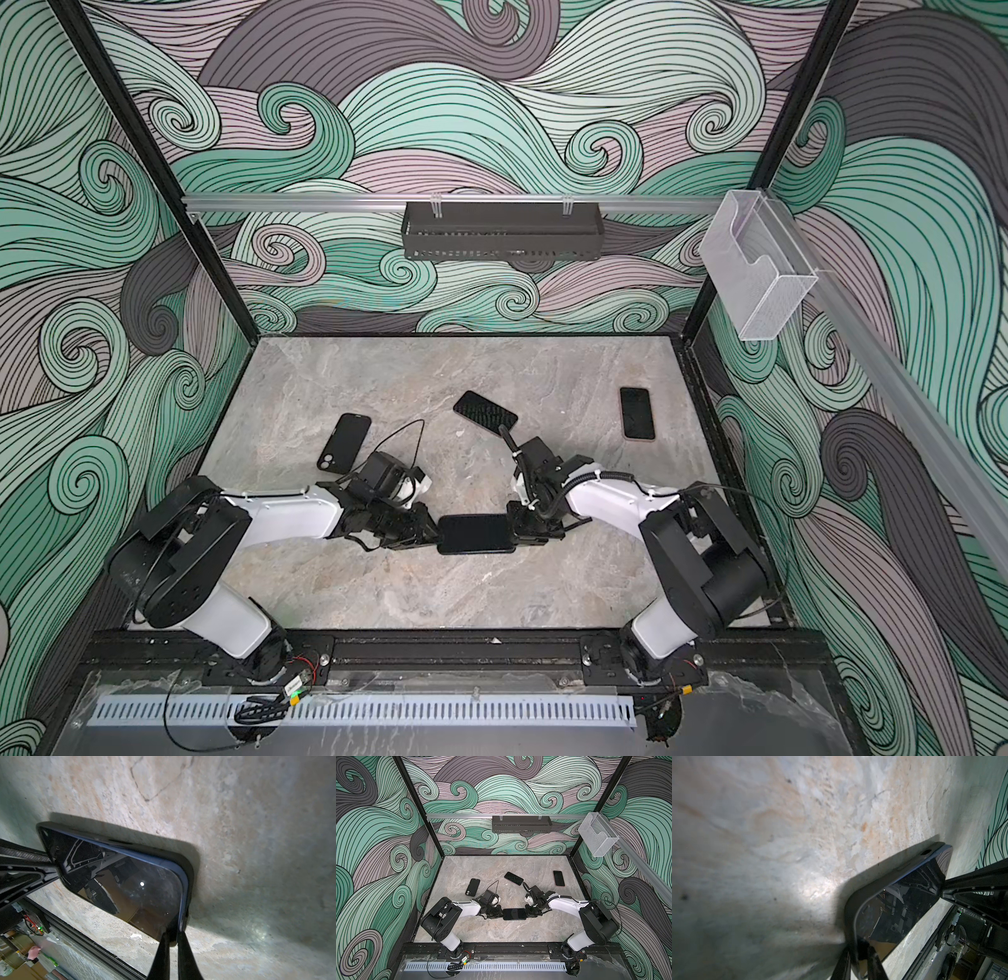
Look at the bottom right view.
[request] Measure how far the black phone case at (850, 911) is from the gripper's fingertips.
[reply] about 3.8 centimeters
